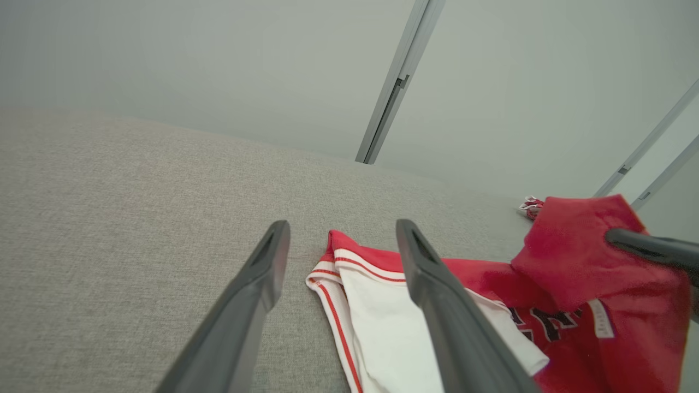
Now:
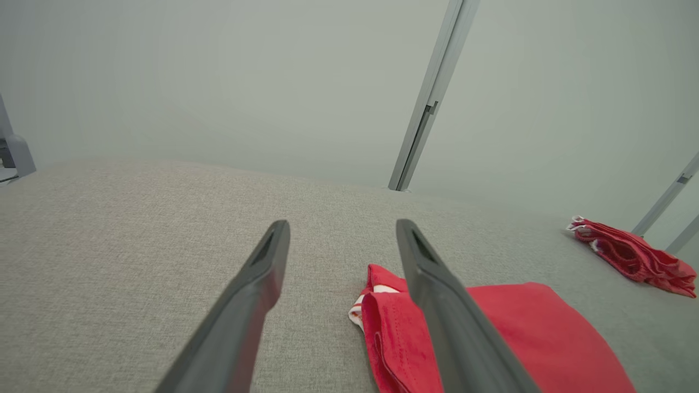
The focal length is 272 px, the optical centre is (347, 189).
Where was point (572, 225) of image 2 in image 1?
[525, 204]
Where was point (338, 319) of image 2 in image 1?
[294, 285]
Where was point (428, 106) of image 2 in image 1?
[399, 79]
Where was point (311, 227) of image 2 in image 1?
[270, 193]
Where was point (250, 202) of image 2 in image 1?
[203, 163]
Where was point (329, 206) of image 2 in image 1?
[291, 172]
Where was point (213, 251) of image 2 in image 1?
[156, 212]
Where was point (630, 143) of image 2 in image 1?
[582, 134]
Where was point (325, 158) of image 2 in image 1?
[290, 126]
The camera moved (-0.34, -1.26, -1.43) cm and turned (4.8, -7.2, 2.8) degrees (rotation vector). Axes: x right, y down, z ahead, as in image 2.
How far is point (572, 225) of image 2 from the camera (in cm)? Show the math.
In image 1: (525, 204)
Lens distortion: small
Corrected for the turn = (525, 204) rotated by (-4.8, 7.2, -2.8) degrees = (581, 219)
Parallax in x = 581 - 572 = 9 px, too small to triangulate
Estimated depth ≈ 47.5 cm
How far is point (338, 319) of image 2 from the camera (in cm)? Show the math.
In image 1: (294, 285)
Lens distortion: small
Corrected for the turn = (294, 285) rotated by (-4.8, 7.2, -2.8) degrees = (333, 311)
Parallax in y = 311 - 319 = -8 px, too small to triangulate
Estimated depth ≈ 21.9 cm
